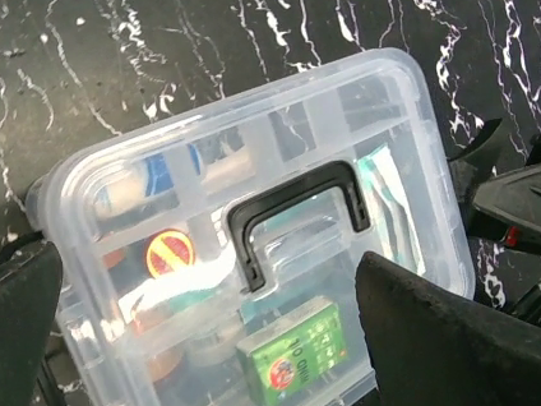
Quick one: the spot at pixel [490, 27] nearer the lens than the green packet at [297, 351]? No
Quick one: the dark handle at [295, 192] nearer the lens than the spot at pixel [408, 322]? No
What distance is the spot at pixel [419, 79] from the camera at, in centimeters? Roughly 28.6 cm
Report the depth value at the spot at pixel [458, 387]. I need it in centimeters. Roughly 9.0 cm
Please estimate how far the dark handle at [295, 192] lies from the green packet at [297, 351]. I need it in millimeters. Roughly 79 mm
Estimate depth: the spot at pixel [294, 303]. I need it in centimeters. Roughly 24.7 cm
